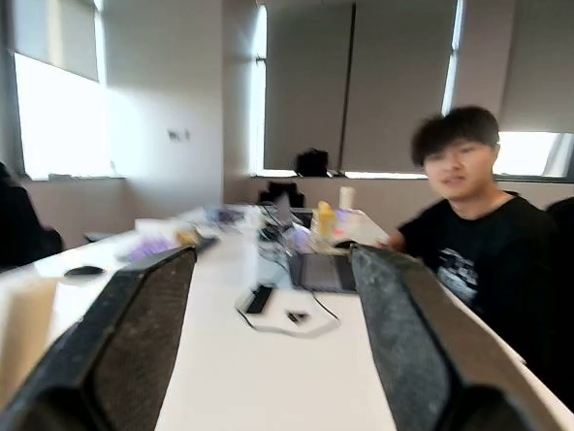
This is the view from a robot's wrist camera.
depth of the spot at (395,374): 3 inches.
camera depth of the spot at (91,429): 2 inches.
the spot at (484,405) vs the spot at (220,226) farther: The spot at (220,226).
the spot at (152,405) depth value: 3 inches.
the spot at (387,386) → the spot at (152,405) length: 2 inches.
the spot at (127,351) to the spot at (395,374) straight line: 2 inches.
